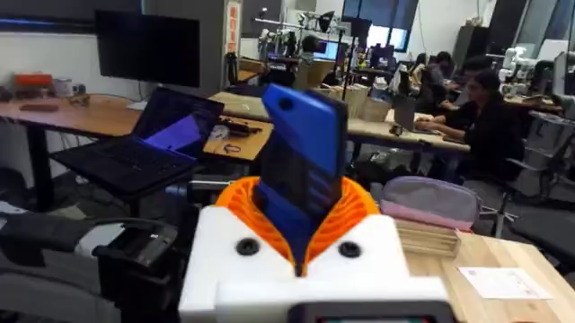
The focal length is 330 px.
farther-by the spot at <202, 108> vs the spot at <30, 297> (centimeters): 69.9
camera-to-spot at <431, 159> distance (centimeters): 255.4
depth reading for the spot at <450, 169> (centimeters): 214.6
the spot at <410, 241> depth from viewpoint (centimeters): 77.7
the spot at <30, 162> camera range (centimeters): 197.2
